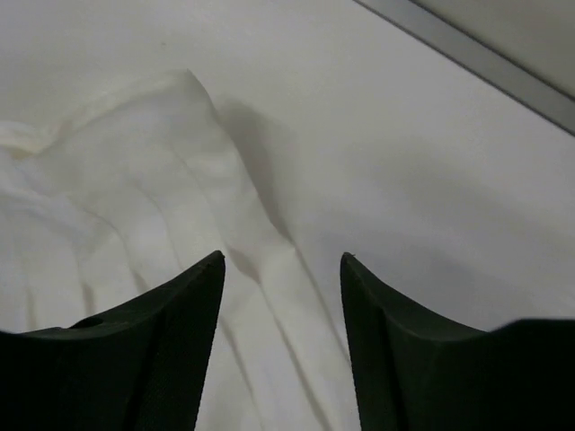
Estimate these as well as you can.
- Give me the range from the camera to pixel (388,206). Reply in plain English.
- The estimated depth of pixel (388,206) from the camera is 28.9 centimeters.
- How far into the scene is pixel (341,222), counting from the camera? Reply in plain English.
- In camera coordinates, pixel (341,222) has a depth of 29.1 centimeters.
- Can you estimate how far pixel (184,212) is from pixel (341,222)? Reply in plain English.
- The estimated distance from pixel (184,212) to pixel (341,222) is 13.1 centimeters.
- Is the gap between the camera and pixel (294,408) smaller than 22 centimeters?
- nope
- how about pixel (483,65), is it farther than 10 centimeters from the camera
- yep
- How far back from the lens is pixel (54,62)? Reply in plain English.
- From where the picture was taken, pixel (54,62) is about 28.4 centimeters away.
